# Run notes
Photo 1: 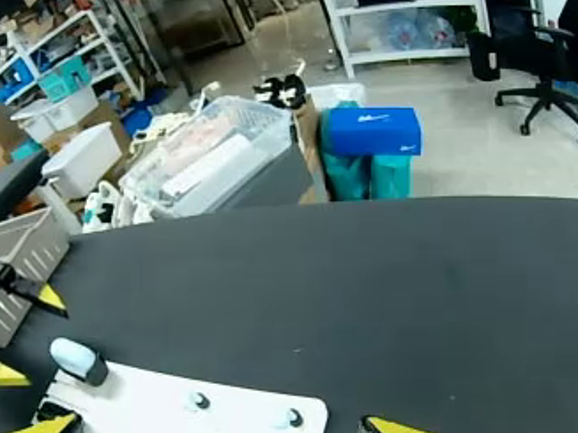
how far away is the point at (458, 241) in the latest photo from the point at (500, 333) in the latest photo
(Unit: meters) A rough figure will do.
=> about 0.1 metres
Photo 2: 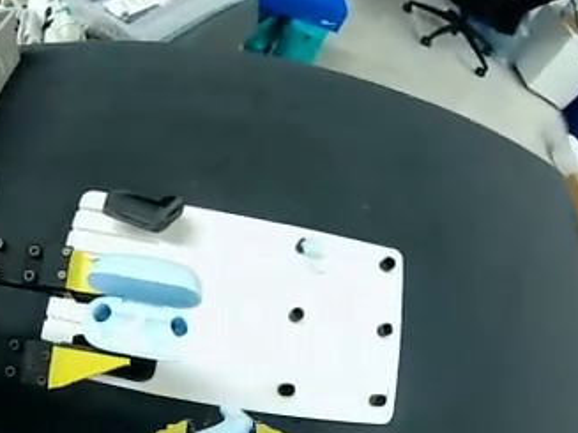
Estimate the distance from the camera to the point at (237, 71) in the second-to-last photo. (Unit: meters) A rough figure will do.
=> about 4.1 metres
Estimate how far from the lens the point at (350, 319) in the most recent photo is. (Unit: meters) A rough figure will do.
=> about 0.3 metres
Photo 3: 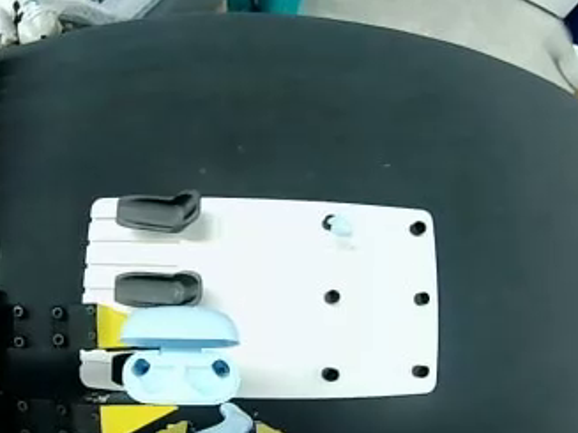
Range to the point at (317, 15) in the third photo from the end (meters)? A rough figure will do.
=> about 5.1 metres
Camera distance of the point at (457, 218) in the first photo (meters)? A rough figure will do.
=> about 0.4 metres
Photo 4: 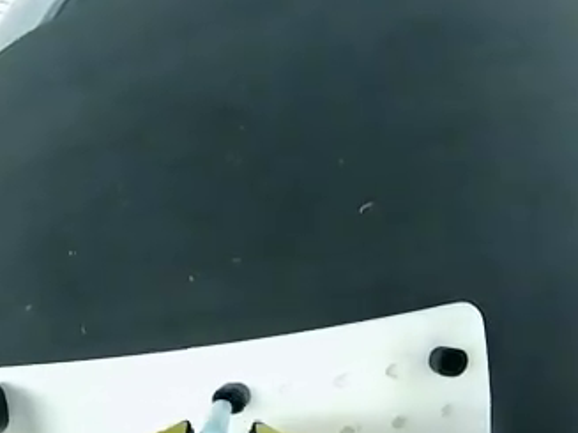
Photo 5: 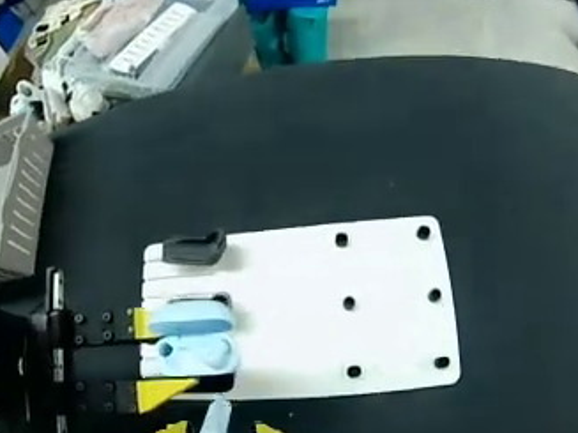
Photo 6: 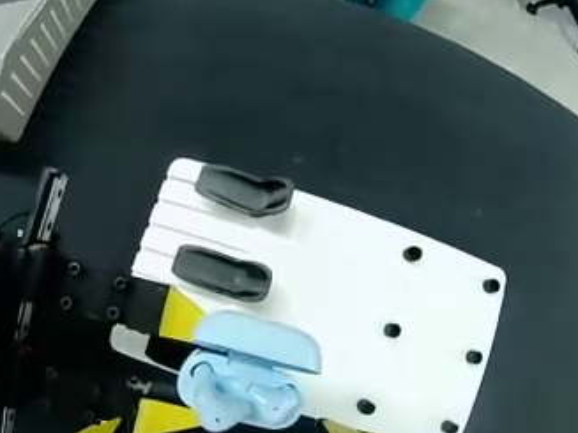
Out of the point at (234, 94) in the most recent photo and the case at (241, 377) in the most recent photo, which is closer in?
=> the case at (241, 377) in the most recent photo
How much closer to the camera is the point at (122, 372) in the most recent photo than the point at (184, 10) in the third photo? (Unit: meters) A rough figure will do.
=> 0.4 metres
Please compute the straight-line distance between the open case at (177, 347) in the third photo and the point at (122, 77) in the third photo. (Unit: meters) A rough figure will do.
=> about 0.3 metres
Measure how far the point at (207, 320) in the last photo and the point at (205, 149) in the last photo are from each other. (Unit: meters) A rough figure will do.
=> about 0.2 metres
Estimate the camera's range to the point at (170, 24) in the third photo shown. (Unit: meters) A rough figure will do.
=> about 0.4 metres
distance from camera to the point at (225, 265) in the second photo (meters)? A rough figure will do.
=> about 0.3 metres
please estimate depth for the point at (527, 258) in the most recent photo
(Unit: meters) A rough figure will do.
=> about 0.3 metres
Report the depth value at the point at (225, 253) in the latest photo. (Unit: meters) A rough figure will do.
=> about 0.3 metres
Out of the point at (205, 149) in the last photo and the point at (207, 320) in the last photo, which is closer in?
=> the point at (207, 320) in the last photo
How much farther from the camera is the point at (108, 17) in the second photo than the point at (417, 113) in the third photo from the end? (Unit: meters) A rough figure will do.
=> 0.3 metres
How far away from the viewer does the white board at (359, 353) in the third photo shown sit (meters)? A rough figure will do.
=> about 0.3 metres
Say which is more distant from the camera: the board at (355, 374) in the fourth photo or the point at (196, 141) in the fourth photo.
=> the point at (196, 141) in the fourth photo
